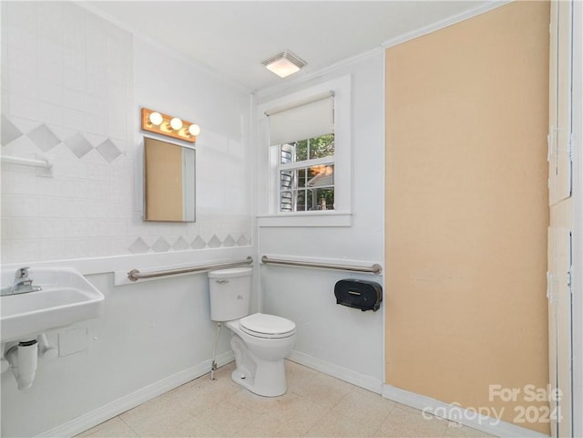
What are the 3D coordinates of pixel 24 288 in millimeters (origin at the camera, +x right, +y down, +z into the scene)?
(-1203, 314, 1363)

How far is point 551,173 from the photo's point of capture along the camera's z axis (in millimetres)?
1423

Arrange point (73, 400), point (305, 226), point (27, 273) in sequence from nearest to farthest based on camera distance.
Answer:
point (27, 273), point (73, 400), point (305, 226)

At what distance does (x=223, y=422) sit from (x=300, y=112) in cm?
223

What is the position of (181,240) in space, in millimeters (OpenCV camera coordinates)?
(-788, 154, 2176)

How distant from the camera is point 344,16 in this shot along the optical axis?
1.79m

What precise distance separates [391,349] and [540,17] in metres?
2.03

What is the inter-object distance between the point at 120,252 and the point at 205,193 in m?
0.73

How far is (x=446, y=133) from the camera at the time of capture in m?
1.81

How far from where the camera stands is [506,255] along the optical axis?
163 centimetres

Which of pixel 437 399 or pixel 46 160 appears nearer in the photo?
pixel 46 160

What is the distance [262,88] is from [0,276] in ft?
7.20

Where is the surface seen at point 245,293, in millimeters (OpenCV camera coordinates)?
(-360, 581, 2369)

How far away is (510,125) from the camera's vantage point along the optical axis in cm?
162

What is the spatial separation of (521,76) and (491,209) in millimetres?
707

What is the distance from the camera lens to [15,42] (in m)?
1.48

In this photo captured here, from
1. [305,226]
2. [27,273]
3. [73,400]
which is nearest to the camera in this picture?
[27,273]

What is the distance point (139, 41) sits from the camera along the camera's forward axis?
194cm

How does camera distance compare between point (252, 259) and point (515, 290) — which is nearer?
point (515, 290)

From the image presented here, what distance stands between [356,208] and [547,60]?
4.17 ft

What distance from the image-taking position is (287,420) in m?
1.78

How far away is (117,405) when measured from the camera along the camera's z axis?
181 cm

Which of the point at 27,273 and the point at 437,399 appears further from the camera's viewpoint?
the point at 437,399
